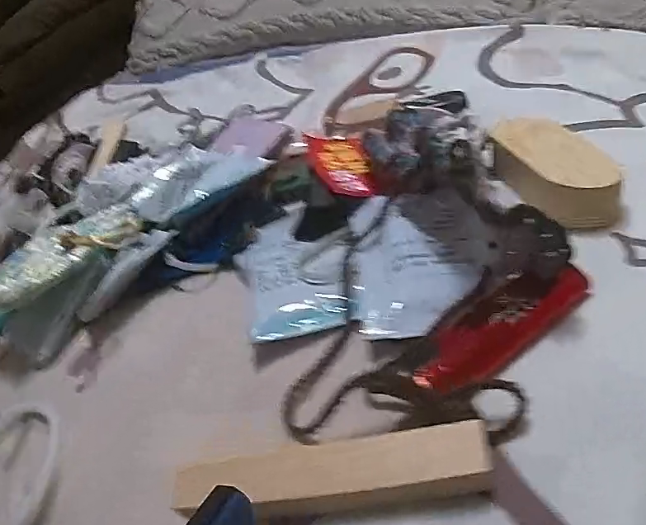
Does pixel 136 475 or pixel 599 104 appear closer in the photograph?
pixel 136 475

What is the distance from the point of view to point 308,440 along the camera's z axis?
158 millimetres

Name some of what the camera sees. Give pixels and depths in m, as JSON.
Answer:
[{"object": "wooden block", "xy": [335, 470], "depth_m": 0.134}]

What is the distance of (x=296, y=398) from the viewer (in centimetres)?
17.5

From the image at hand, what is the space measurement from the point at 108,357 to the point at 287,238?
105 mm

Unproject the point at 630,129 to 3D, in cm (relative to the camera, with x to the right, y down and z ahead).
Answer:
(19.3, -9.6, 28.4)

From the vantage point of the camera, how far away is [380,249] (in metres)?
0.208

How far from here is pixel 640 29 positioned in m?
0.511

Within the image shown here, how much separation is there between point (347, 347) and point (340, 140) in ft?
0.462

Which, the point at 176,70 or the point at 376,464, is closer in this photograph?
the point at 376,464

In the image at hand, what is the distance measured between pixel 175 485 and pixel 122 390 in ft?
0.216

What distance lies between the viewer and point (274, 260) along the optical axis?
23.5 cm

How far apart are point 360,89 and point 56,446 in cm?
36.1

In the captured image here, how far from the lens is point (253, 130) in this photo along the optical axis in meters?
0.330

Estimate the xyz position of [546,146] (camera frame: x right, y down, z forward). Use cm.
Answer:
(10.8, -6.2, 23.5)

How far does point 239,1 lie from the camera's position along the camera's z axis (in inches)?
28.12

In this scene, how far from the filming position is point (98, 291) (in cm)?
25.3

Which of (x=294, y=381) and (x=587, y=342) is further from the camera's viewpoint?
(x=294, y=381)
